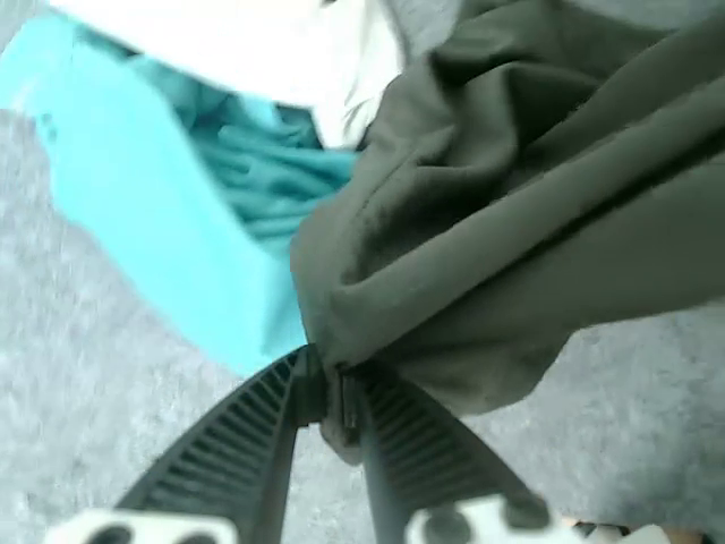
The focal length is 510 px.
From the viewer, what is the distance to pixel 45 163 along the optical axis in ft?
0.944

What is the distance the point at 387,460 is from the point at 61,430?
0.957ft

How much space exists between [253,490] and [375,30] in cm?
20.2

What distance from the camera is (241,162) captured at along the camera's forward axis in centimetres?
22.2

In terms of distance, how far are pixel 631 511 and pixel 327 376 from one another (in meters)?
0.193

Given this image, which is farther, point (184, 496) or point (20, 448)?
point (20, 448)

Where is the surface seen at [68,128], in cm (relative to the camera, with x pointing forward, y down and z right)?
(22.6, -6.4, -12.9)

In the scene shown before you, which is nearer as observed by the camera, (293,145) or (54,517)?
(293,145)

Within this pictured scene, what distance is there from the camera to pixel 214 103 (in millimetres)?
237

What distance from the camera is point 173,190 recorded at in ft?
0.675

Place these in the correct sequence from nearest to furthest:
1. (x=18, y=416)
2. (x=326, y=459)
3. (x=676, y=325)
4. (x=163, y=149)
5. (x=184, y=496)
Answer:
(x=184, y=496), (x=163, y=149), (x=676, y=325), (x=326, y=459), (x=18, y=416)

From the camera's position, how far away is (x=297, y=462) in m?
0.279

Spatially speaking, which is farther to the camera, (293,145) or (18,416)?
(18,416)

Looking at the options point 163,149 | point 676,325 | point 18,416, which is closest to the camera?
point 163,149

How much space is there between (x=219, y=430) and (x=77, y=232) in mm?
239

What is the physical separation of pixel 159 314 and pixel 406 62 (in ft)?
0.612

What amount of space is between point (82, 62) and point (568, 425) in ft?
0.884

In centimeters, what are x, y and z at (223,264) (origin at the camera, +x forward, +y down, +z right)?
(20.0, -0.3, -5.4)

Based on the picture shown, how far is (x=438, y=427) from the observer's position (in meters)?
0.099

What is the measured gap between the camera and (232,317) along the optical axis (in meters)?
0.208

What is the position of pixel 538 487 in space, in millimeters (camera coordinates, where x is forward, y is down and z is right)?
(248, 104, 86)

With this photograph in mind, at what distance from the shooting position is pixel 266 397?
0.110m

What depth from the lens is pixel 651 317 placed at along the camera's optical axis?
0.234 meters
